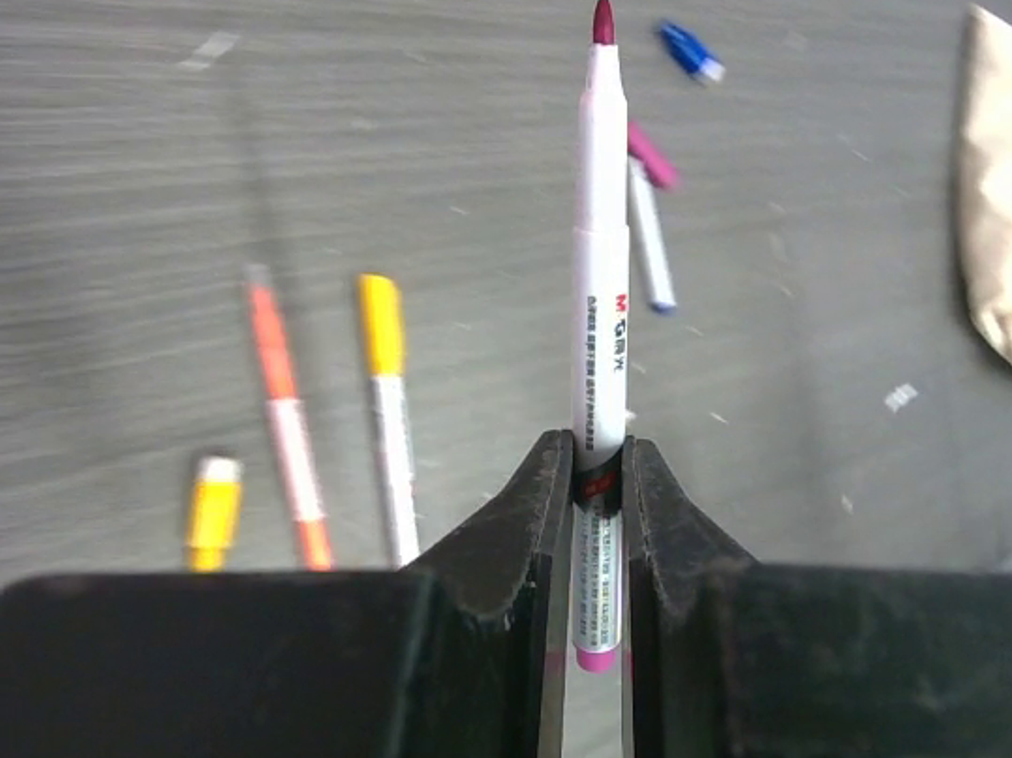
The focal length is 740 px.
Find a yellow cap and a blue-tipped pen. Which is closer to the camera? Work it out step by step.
Yellow cap: at (378, 291), depth ≈ 30.4 cm
Blue-tipped pen: at (690, 53), depth ≈ 40.1 cm
Compare the depths: 30.4 < 40.1
Closer to the camera: yellow cap
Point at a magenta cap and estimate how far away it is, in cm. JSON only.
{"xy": [644, 151], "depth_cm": 38.4}
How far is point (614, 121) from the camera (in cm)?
11.9
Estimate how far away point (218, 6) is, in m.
0.28
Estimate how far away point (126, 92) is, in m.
0.27
